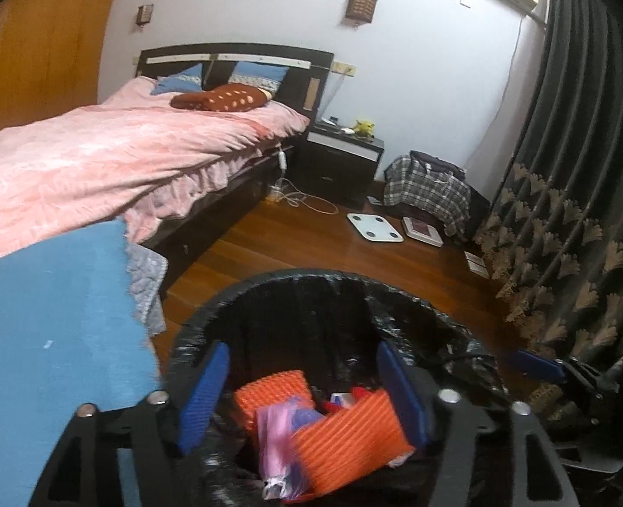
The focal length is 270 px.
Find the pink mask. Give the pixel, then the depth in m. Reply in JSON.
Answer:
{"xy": [278, 447], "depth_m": 0.197}

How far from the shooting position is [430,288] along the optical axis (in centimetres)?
127.5

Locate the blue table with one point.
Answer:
(40, 325)

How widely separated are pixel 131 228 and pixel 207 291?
39.1cm

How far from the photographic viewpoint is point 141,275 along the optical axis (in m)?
0.397

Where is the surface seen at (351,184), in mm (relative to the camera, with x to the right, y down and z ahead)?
(261, -450, 1689)

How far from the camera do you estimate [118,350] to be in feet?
0.624

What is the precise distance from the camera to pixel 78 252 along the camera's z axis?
0.861ft

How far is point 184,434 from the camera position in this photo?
60mm

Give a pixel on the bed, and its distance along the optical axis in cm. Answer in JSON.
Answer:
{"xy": [106, 159], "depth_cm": 51.6}

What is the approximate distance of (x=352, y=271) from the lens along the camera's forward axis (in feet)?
4.048

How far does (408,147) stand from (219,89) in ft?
4.453

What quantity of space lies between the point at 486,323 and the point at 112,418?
151.2cm

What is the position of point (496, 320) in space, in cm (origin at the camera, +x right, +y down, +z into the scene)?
(104.3, 35.2, 120.5)

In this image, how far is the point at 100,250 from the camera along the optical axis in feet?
0.915

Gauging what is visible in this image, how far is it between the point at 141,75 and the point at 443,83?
267.1 cm

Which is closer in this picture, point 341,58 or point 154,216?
point 154,216

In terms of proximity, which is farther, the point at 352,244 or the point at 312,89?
the point at 312,89

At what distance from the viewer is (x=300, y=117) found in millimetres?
1735

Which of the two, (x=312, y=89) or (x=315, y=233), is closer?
(x=315, y=233)
